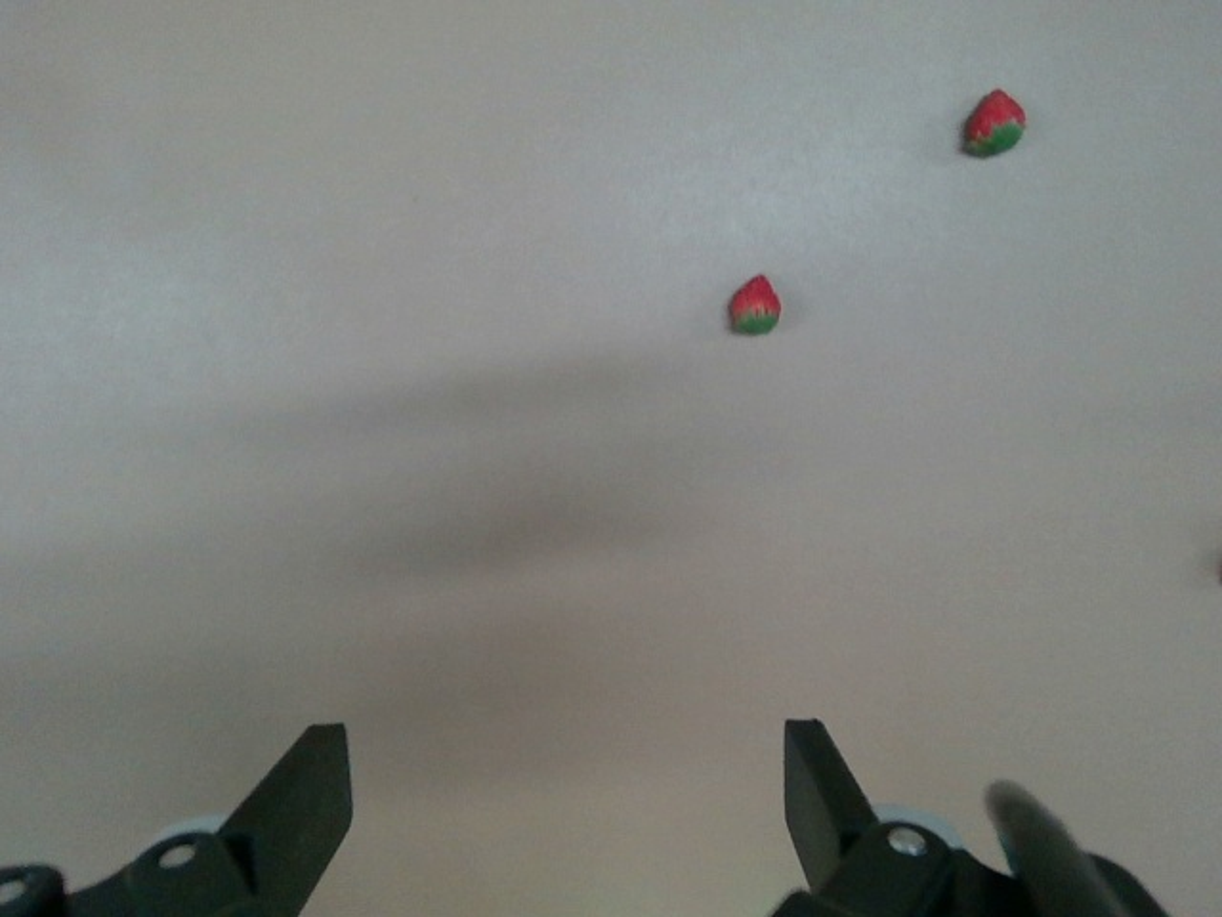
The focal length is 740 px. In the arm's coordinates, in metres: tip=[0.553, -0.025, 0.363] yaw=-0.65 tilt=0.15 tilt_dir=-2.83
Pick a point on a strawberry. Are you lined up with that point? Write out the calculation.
Strawberry: pixel (995, 125)
Where the gripper would land: (638, 424)
Error right in the picture ~ 0.216 m
Error up in the picture ~ 0.189 m
Picture right, in the arm's axes = (cos(yaw), sin(yaw)) = (cos(-0.65), sin(-0.65)) = (0.796, -0.605)
Picture up, in the arm's axes = (-sin(yaw), cos(yaw)) = (0.605, 0.796)
Move = error right * picture right + error up * picture up = 0.216 * (0.796, -0.605) + 0.189 * (0.605, 0.796) = (0.286, 0.020) m
Goal = tip + move = (0.553, -0.025) + (0.286, 0.020) = (0.839, -0.005) m
Distance to move = sqrt(0.286**2 + 0.020**2) = 0.287 m
Lined up (within 0.02 m)? 0.287 >= 0.02, so no
